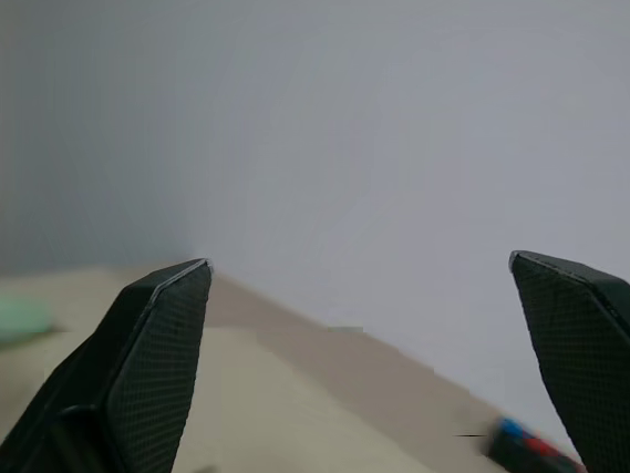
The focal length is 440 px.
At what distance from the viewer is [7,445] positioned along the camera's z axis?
5.4cm

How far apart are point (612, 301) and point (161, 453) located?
0.254ft

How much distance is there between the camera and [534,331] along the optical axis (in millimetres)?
91

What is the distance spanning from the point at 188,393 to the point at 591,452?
2.91 inches

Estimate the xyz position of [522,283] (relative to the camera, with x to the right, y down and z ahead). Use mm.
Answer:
(46, 10, 96)

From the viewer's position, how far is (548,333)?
8.4 cm

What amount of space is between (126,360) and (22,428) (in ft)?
0.046

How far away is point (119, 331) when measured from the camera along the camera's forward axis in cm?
6.5

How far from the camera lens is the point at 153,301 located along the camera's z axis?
0.071 m

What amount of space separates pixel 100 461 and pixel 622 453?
3.00 inches

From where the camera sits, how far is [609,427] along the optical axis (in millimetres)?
67

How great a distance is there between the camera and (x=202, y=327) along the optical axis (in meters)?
0.097

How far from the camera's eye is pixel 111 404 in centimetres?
5.7

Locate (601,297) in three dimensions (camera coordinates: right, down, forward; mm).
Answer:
(46, 10, 69)

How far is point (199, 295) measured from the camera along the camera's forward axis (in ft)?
0.315

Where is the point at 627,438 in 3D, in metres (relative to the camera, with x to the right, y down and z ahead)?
(0.047, 0.030, 0.063)
